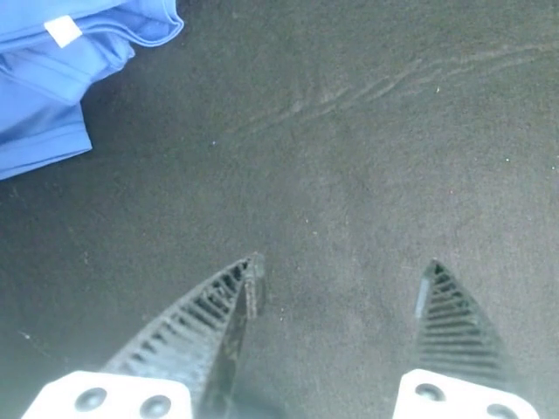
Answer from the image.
The estimated depth of the small white tag from the camera is 0.21 m.
